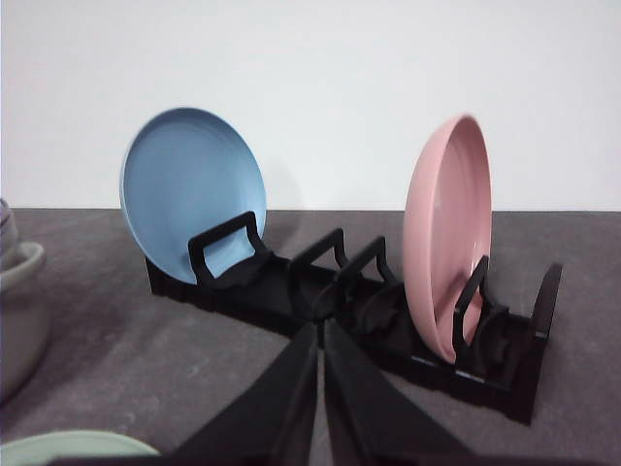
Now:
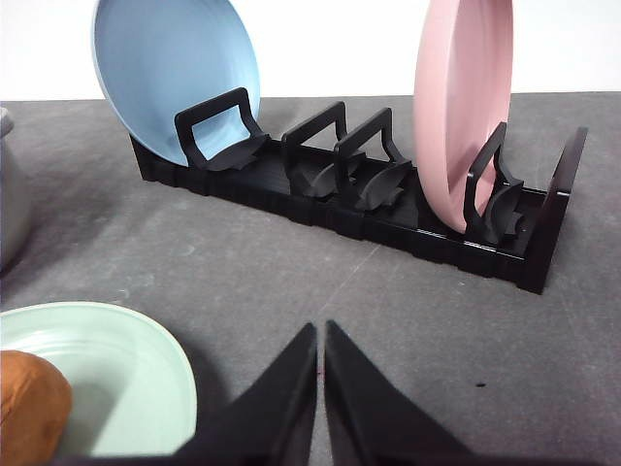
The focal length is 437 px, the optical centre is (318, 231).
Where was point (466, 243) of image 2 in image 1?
[457, 372]
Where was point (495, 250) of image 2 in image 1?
[483, 381]
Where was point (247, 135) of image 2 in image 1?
[253, 252]
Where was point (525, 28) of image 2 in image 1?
[504, 157]
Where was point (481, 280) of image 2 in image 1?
[473, 409]
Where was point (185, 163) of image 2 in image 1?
[194, 281]
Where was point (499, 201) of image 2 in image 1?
[486, 329]
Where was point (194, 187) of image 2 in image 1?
[200, 303]
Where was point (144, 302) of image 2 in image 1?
[148, 428]
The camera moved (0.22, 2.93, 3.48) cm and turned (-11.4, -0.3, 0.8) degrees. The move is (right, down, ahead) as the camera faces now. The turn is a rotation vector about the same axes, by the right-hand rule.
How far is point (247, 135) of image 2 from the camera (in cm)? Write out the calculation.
Match in image 1: (253, 252)
Lens distortion: small
Corrected for the turn = (253, 252) rotated by (11.4, 0.3, -0.8) degrees = (254, 165)
Disparity in y = 165 - 135 = 30 px
Pixels from centre = 165 - 231 = -66 px
Depth = (focal length * move down - pixels from centre * move ahead) / disparity = (437 * 2.93 - (-66) * 3.48) / 30 = (1280.41 - (-229.68)) / 30 = 1510.09 / 30 = 50.3 cm
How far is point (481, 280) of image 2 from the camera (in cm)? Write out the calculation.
Match in image 1: (473, 409)
Lens distortion: small
Corrected for the turn = (473, 409) rotated by (11.4, 0.3, -0.8) degrees = (468, 312)
Disparity in y = 312 - 280 = 32 px
Pixels from centre = 312 - 231 = 81 px
Depth = (focal length * move down - pixels from centre * move ahead) / disparity = (437 * 2.93 - 81 * 3.48) / 32 = (1280.41 - 281.88) / 32 = 998.53 / 32 = 31.2 cm
